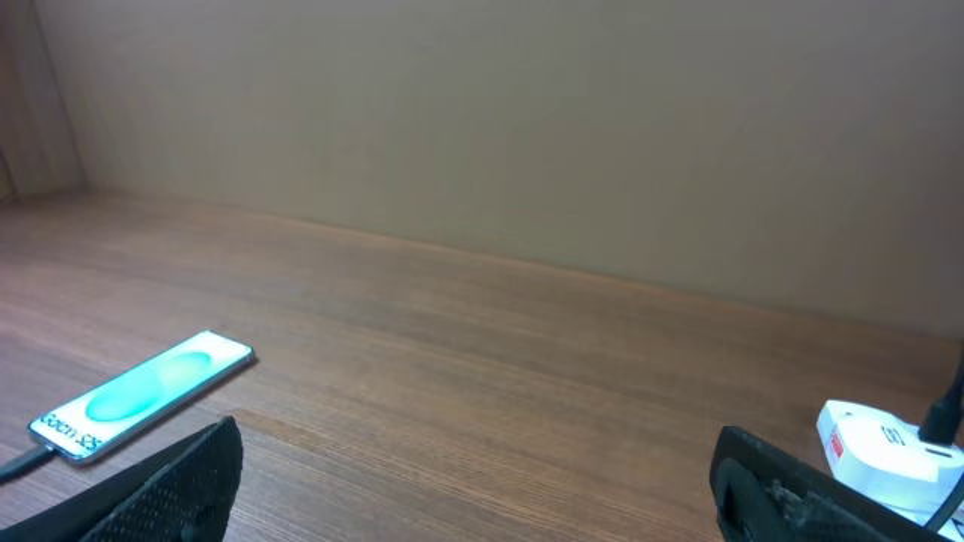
[request] Question for the scene: gripper goes 9.5 inches ahead in its facing direction — is the white adapter seen at 906,471 still beyond it? Yes or no?
[reply] no
[request] What side-to-side motion aligns the claw with the white adapter seen at 906,471? Give it in inches. No need to be exact.
[reply] Taken left-right from the claw, the white adapter seen at 906,471 is located 10 inches to the right.
[request] My hand camera: how far up or down to the white adapter seen at 906,471 from my aim? Give it in inches. No need to be exact.
[reply] According to the wrist camera, the white adapter seen at 906,471 sits relative to the claw's center line at 6 inches down.
